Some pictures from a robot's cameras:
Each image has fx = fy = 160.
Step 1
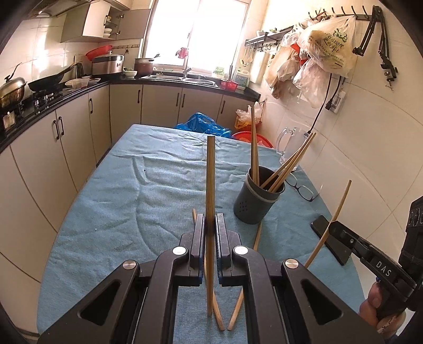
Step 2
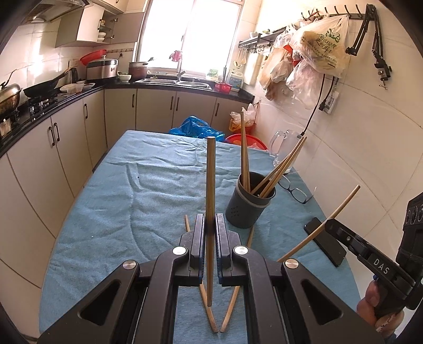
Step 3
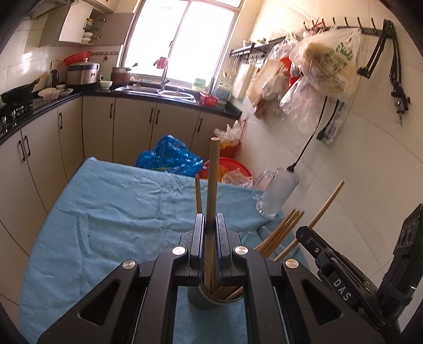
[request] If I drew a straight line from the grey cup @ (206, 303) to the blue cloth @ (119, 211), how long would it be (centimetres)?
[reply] 27.9
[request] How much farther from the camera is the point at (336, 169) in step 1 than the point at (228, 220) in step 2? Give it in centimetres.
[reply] 19.0
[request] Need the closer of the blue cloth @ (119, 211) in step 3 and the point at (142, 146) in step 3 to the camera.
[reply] blue cloth @ (119, 211) in step 3
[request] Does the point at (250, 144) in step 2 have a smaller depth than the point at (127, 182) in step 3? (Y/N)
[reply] N.
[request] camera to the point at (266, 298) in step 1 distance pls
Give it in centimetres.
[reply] 4.6
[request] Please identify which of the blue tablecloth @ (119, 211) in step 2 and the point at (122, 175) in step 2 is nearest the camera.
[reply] blue tablecloth @ (119, 211) in step 2
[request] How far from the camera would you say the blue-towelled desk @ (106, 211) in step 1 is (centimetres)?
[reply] 26.5
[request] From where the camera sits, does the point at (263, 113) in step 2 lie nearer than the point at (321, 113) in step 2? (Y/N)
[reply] N.
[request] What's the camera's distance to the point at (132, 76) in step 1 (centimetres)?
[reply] 126.3
